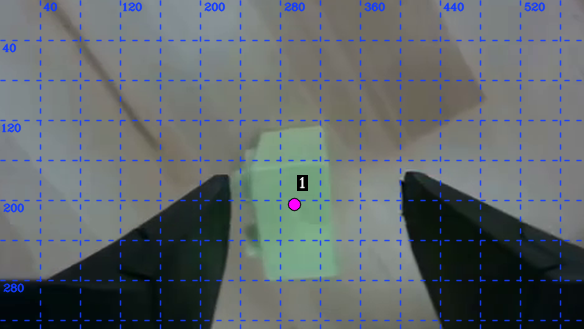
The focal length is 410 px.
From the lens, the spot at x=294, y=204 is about 0.11 m away.
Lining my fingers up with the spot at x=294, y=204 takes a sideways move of 0.01 m to the left.
